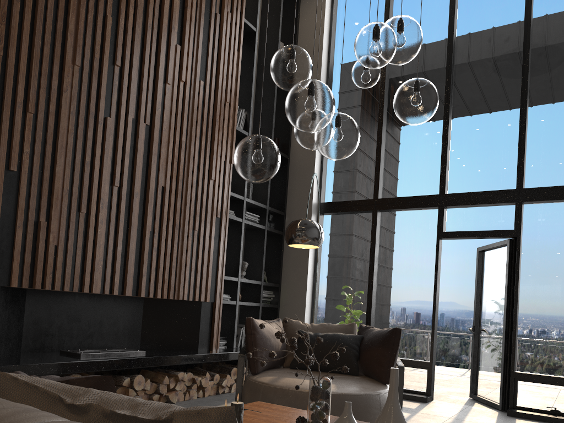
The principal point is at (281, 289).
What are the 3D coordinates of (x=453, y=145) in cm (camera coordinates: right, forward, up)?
(212, 596, 178)

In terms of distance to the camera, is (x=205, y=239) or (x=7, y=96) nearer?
(x=7, y=96)

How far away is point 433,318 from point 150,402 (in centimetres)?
541

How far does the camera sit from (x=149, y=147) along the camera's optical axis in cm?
455

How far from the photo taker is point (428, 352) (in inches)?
234

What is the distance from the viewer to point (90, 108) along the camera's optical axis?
3987mm

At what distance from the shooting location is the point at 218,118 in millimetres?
5304

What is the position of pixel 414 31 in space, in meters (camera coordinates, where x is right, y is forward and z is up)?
(0.62, 2.27, 1.22)

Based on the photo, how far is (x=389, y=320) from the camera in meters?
6.24

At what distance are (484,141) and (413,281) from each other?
1.86 meters

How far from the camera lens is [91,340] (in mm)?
4614

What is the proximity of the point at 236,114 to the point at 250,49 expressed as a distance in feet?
3.96

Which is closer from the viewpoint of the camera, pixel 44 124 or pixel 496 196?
pixel 44 124

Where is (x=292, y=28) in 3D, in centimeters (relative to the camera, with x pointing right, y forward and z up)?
(15, 702, 381)

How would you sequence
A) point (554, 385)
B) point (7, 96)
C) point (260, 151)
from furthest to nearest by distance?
point (554, 385) > point (7, 96) > point (260, 151)

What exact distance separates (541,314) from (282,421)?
3.92 meters

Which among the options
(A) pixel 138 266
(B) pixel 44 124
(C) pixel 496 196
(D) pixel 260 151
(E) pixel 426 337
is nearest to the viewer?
(D) pixel 260 151

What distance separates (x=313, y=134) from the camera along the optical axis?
284 cm

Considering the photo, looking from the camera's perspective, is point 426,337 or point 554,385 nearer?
point 554,385

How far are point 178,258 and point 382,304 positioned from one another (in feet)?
9.19

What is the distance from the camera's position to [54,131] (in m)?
3.75

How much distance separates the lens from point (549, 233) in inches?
210

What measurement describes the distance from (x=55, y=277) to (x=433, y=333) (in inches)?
165
